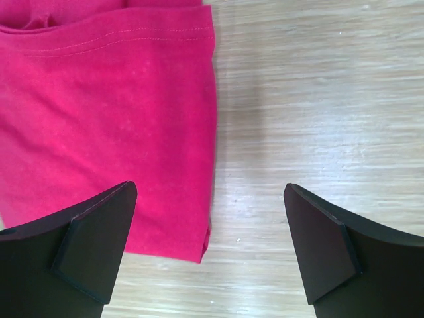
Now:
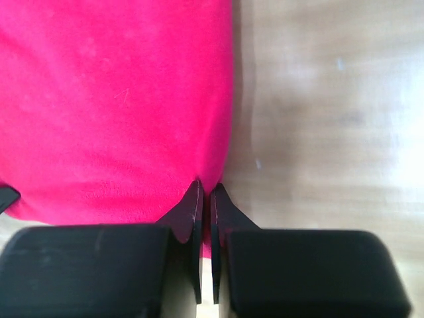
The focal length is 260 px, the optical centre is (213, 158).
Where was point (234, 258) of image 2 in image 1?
on the gripper
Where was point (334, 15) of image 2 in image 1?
[280, 181]
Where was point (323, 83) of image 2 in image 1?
[275, 208]
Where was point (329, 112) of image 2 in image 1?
[277, 221]
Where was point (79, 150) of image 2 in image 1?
hidden
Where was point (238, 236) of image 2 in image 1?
on the gripper
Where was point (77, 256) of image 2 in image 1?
on the gripper
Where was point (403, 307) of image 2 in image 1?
on the gripper
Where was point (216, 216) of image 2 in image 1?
on the gripper
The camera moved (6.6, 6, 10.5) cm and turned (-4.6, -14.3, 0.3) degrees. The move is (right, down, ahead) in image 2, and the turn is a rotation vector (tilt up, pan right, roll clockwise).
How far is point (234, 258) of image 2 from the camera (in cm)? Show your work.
In image 1: it moves with the camera, so can't triangulate
Depth ≈ 3.9 cm
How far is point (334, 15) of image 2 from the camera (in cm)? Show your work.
In image 1: (280, 181)
Lens distortion: small
Without the rotation = (280, 181) rotated by (4.6, 14.3, -0.3) degrees = (355, 161)
Parallax in y = 161 − 15 = 146 px
Pixels from centre = 161 − 158 = 3 px
Depth = (focal length × move down − pixels from centre × move ahead) / parallax = (260 × 6 − 3 × 10.5) / 146 = (1560 − 31.5) / 146 = 1528.5 / 146 = 10.5 cm
